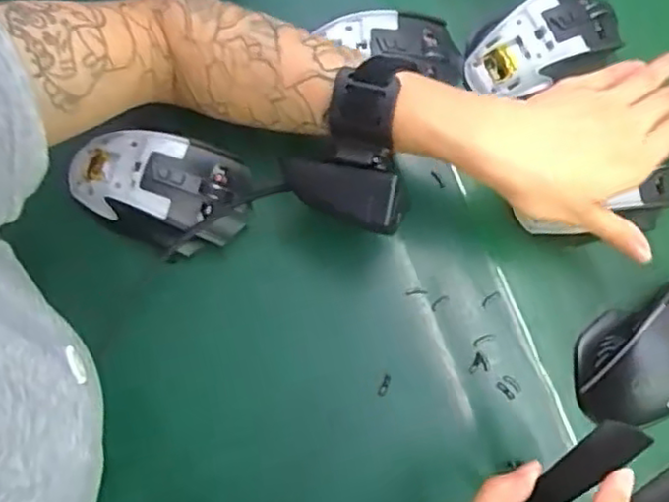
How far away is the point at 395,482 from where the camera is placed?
1.359 ft

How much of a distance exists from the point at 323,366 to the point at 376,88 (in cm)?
17.8

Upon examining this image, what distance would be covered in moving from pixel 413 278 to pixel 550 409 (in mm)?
124

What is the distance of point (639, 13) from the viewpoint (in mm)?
741

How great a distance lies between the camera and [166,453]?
0.41m

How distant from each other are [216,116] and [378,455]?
0.23 metres

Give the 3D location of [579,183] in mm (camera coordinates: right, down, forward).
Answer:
(133, -37, 350)

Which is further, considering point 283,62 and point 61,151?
point 61,151

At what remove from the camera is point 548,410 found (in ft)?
1.39

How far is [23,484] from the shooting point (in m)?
0.29

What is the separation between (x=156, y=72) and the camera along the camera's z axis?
37.7 centimetres

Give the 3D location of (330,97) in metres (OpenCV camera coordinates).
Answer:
(-0.002, -0.085, 0.367)

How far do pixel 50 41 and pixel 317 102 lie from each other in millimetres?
135

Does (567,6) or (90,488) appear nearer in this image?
(90,488)

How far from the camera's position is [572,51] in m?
0.44

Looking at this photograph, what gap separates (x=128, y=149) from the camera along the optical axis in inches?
16.59

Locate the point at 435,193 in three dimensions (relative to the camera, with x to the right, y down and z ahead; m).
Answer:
(0.076, -0.043, 0.491)

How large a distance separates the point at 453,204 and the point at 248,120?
0.17m

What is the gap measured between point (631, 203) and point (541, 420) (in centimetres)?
15.3

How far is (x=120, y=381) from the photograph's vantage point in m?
0.40

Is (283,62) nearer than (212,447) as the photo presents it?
Yes

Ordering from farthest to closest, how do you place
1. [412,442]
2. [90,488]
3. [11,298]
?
[412,442] > [90,488] > [11,298]

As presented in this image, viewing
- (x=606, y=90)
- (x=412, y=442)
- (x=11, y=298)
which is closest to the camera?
(x=11, y=298)
